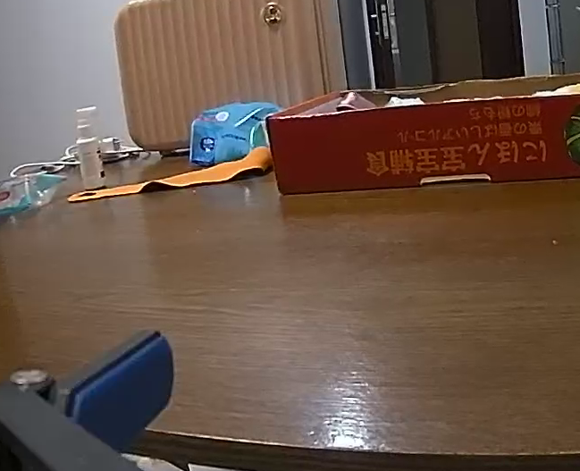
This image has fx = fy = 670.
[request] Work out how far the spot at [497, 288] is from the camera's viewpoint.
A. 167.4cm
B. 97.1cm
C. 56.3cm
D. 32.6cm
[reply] D.
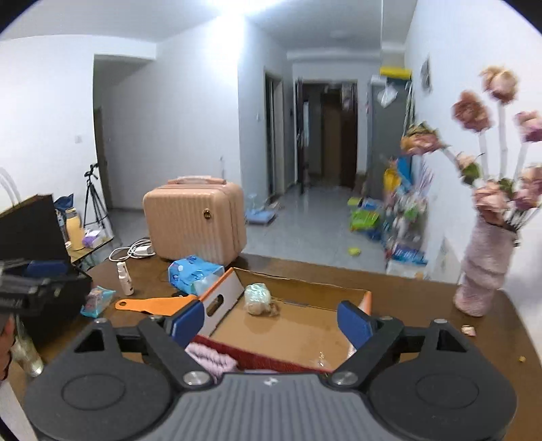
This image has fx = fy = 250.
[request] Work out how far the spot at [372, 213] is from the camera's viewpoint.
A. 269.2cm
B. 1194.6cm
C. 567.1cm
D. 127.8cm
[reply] A.
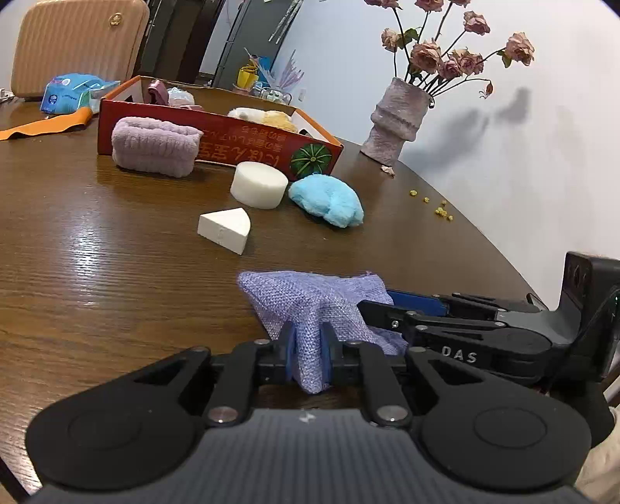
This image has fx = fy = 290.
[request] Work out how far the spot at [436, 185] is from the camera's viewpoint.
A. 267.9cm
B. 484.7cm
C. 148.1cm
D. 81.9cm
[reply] D.
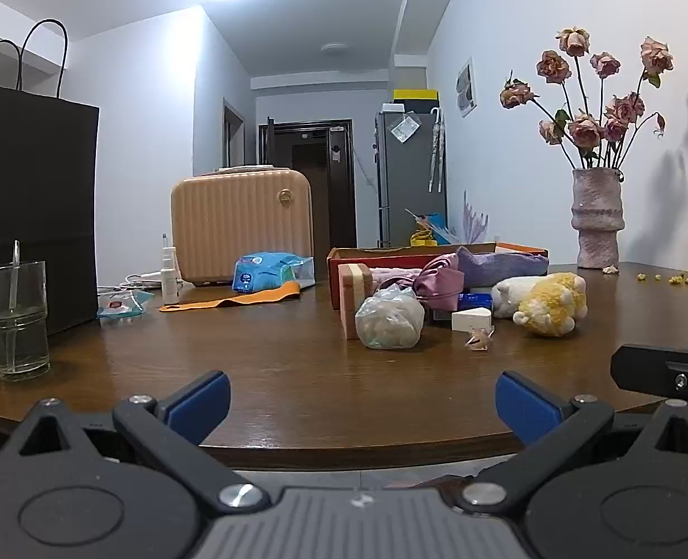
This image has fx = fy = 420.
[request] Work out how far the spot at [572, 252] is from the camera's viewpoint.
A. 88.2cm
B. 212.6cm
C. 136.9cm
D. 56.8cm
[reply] C.
